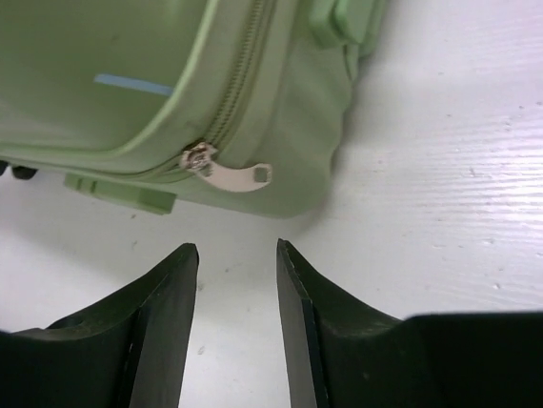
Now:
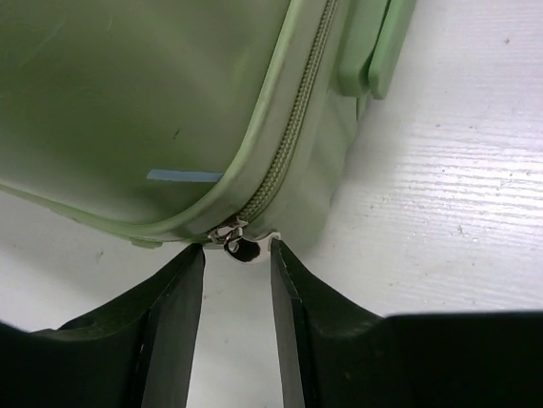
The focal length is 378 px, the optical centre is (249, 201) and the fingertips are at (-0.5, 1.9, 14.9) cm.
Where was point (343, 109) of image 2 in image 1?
[325, 62]
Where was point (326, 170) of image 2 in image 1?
[317, 119]
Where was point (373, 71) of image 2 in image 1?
[340, 13]
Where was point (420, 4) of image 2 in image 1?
out of view
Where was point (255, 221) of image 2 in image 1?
[226, 148]
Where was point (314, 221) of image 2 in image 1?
[314, 174]
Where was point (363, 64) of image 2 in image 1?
[330, 9]
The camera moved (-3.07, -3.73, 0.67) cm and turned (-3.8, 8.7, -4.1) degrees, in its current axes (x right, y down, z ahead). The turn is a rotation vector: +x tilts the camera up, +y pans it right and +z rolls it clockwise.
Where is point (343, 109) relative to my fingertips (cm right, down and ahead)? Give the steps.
Match in image 1: (325, 62)
Lens distortion: small
Corrected for the turn = (325, 62) rotated by (3.8, -8.7, 4.1) degrees = (278, 40)
Shift in y = 40 - 109 = -69 px
Pixels from centre = 40 - 201 = -161 px
Depth = (focal length * move down - pixels from centre * move ahead) / shift = (378 * (-3.73) - (-161) * 0.67) / (-69) = (-1409.94 - (-107.87)) / (-69) = -1302.07 / (-69) = 18.9 cm
Right of the camera = (x - centre x) * depth / focal length = (343 - 249) * 18.9 / 378 = 4.7 cm
Down from the camera = (y - centre y) * depth / focal length = (109 - 201) * 18.9 / 378 = -4.6 cm
From the fingertips = (right, down, depth) - fingertips = (4.7, -4.6, 18.9) - (-0.5, 1.9, 14.9) = (5.2, -6.5, 4.0) cm
Between the fingers? no
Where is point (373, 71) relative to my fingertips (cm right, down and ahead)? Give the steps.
Match in image 1: (340, 13)
Lens distortion: small
Corrected for the turn = (340, 13) rotated by (3.8, -8.7, 4.1) degrees = (297, -9)
Shift in y = -9 - 71 = -80 px
Pixels from centre = -9 - 201 = -210 px
Depth = (focal length * move down - pixels from centre * move ahead) / shift = (378 * (-3.73) - (-210) * 0.67) / (-80) = (-1409.94 - (-140.7)) / (-80) = -1269.24 / (-80) = 15.9 cm
Right of the camera = (x - centre x) * depth / focal length = (373 - 249) * 15.9 / 378 = 5.2 cm
Down from the camera = (y - centre y) * depth / focal length = (71 - 201) * 15.9 / 378 = -5.5 cm
From the fingertips = (right, down, depth) - fingertips = (5.2, -5.5, 15.9) - (-0.5, 1.9, 14.9) = (5.7, -7.4, 1.0) cm
Between the fingers? no
